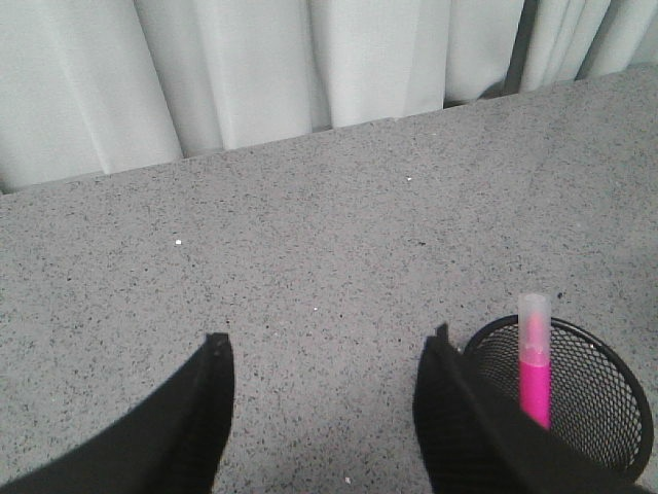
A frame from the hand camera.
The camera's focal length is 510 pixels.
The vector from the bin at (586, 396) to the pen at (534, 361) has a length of 3 in.
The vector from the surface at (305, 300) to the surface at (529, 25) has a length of 16 in.
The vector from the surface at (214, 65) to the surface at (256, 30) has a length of 2 in.
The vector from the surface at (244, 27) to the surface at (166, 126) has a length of 5 in.
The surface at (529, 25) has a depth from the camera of 22 in.
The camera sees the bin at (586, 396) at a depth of 10 in.
